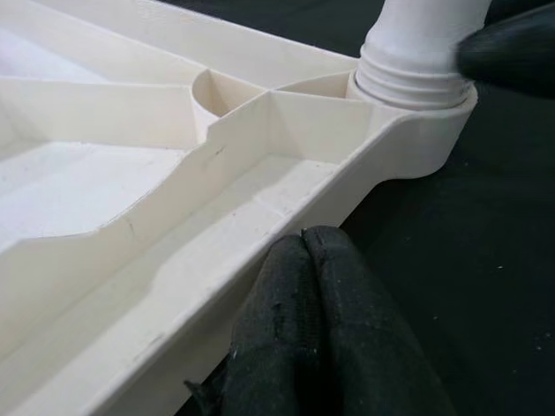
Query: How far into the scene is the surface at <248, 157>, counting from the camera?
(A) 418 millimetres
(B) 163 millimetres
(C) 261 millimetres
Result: B
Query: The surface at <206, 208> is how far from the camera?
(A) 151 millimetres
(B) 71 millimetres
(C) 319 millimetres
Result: A
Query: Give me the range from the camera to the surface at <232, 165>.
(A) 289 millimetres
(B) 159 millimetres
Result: B
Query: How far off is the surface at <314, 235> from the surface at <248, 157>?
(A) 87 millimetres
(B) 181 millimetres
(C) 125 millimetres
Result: A
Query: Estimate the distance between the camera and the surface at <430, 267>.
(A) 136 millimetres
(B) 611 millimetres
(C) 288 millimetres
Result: A
